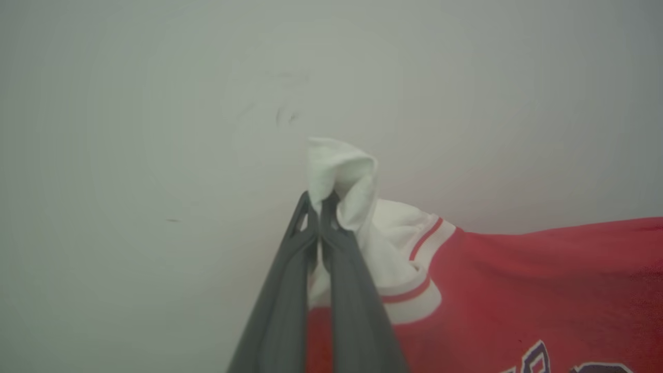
Pixel (84, 30) appears at a camera distance of 0.20 meters.
Between pixel (574, 36) and pixel (209, 31), the lens is nearest to pixel (209, 31).
Pixel (499, 124) lies at roughly 0.23 meters from the camera.
From the lens, pixel (69, 199) is about 0.22 meters away.
Pixel (87, 260) has a depth from the camera of 0.24 meters.
